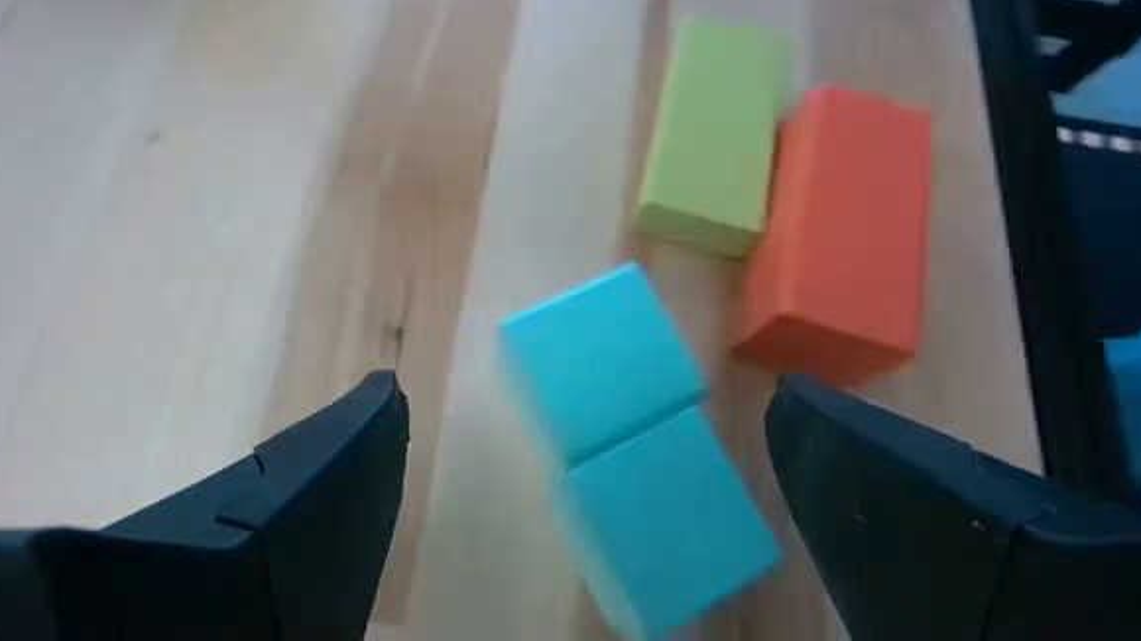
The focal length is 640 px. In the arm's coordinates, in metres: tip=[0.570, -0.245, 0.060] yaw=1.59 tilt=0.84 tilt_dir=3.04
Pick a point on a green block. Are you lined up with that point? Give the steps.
Green block: at (717, 130)
Going straight down, the gripper lands at: (575, 418)
Error right in the image ≈ 0.040 m
Error up in the image ≈ 0.077 m
Image right, in the arm's axes = (cos(yaw), sin(yaw)) = (cos(1.59), sin(1.59)) = (-0.019, 1.000)
Image up, in the arm's axes = (-sin(yaw), cos(yaw)) = (-1.000, -0.019)
Move = error right · image right + error up · image up = 0.040 · (-0.019, 1.000) + 0.077 · (-1.000, -0.019) = (-0.078, 0.039) m
Goal = tip + move = (0.570, -0.245) + (-0.078, 0.039) = (0.492, -0.206) m
Distance to move = √((-0.078)² + 0.039²) = 0.087 m
Lined up (within 0.02 m)? 0.087 ≥ 0.02, so no
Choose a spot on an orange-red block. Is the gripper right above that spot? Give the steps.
Orange-red block: at (839, 229)
Going straight down, the gripper lands at: (575, 418)
Error right in the image ≈ 0.060 m
Error up in the image ≈ 0.042 m
Image right, in the arm's axes = (cos(yaw), sin(yaw)) = (cos(1.59), sin(1.59)) = (-0.019, 1.000)
Image up, in the arm's axes = (-sin(yaw), cos(yaw)) = (-1.000, -0.019)
Move = error right · image right + error up · image up = 0.060 · (-0.019, 1.000) + 0.042 · (-1.000, -0.019) = (-0.043, 0.059) m
Goal = tip + move = (0.570, -0.245) + (-0.043, 0.059) = (0.527, -0.186) m
Distance to move = √((-0.043)² + 0.059²) = 0.073 m
Lined up (within 0.02 m)? 0.073 ≥ 0.02, so no
